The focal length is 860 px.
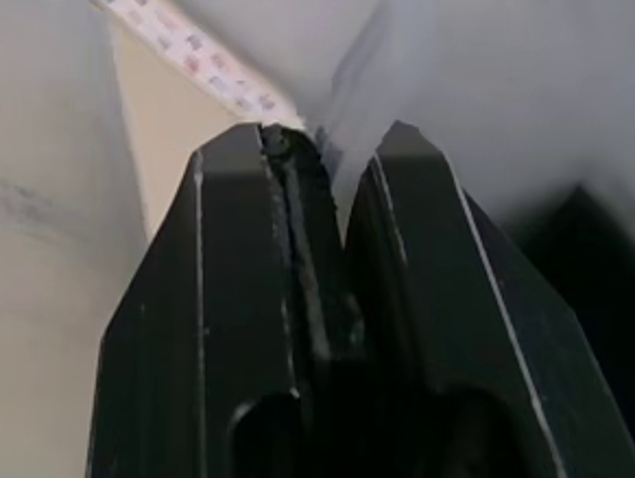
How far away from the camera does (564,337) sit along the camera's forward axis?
64 millimetres

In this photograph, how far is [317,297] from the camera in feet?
0.215

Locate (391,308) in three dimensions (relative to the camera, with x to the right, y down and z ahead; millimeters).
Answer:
(5, 5, 63)

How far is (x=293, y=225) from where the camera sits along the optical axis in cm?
7.0

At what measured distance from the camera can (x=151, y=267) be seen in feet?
0.212

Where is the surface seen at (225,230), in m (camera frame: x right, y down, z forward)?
(-0.007, -0.001, 0.066)

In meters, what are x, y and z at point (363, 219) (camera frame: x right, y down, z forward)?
(0.003, -0.002, 0.068)

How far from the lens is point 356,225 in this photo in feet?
0.228

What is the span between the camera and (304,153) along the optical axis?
7.6cm

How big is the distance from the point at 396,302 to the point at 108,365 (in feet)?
0.069

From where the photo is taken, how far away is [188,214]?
68 millimetres

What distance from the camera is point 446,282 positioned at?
0.063m

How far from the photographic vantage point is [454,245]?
0.066 m
